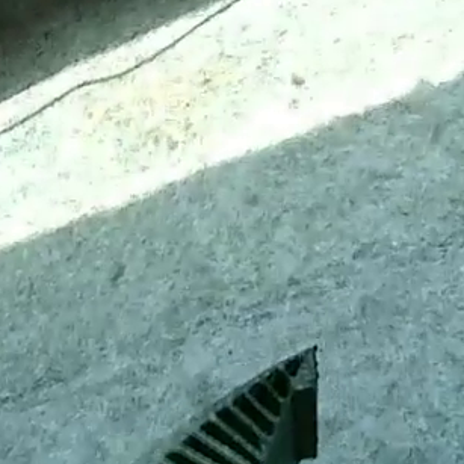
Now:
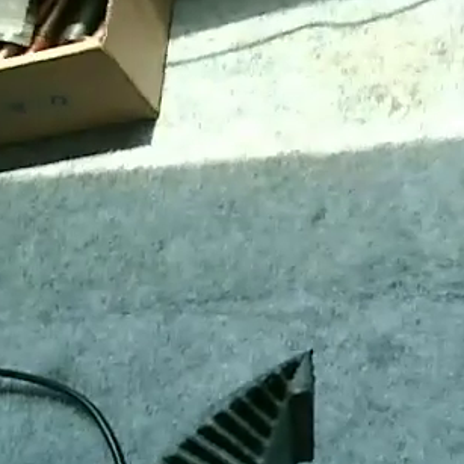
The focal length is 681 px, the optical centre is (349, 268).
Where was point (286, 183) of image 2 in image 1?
[80, 250]
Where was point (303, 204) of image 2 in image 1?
[100, 267]
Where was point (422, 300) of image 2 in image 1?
[230, 329]
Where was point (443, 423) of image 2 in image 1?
hidden
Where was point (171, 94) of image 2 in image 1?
out of view
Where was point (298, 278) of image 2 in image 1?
[108, 343]
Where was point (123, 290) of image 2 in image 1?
out of view
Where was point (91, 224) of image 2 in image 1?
out of view
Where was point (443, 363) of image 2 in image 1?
hidden
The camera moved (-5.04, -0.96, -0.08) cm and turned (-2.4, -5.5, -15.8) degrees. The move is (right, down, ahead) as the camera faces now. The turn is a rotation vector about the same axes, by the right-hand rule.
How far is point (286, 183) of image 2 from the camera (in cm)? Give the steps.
Same point in image 1: (80, 250)
Lens distortion: small
Without the rotation = (80, 250) rotated by (2.4, 5.5, 15.8) degrees = (170, 161)
Disparity in x = 170 - 286 = -116 px
Pixels from centre = 170 - 349 = -179 px
Depth = (focal length · move right - pixels from centre · move ahead) / disparity = (681 · (-5.04) - (-179) · (-0.08)) / (-116) = (-3432.24 - 14.32) / (-116) = -3446.56 / (-116) = 29.7 cm
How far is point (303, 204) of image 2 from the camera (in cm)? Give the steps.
Same point in image 1: (100, 267)
Lens distortion: small
Without the rotation = (100, 267) rotated by (2.4, 5.5, 15.8) degrees = (184, 182)
Disparity in x = 184 - 303 = -119 px
Pixels from centre = 184 - 349 = -165 px
Depth = (focal length · move right - pixels from centre · move ahead) / disparity = (681 · (-5.04) - (-165) · (-0.08)) / (-119) = (-3432.24 - 13.2) / (-119) = -3445.44 / (-119) = 29.0 cm
